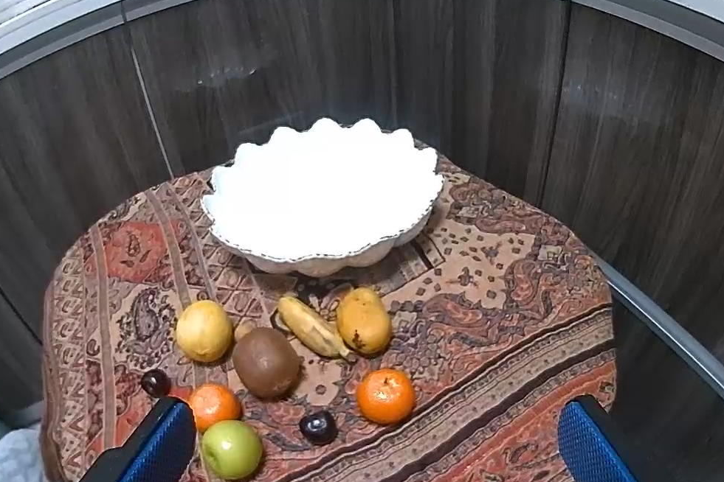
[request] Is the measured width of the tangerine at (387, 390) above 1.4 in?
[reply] Yes
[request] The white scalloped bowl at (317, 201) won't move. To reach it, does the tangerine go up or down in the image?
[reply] Up
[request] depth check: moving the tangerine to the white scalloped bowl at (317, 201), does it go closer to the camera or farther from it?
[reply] Farther
